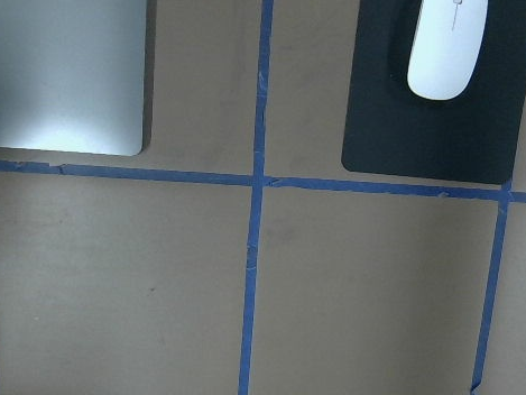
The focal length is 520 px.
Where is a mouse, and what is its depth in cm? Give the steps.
Pixel: (453, 6)
Edge pixels: (416, 26), (481, 41)
Apparent span = √((481 − 416)² + (41 − 26)²) = 67 px
Physical span ≈ 6.0 cm
Distance = focal length × physical span / apparent span = 520 × 6.0 / 67 = 46.6 cm
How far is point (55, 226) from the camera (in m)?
0.483
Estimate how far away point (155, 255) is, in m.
0.493
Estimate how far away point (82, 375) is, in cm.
51.1
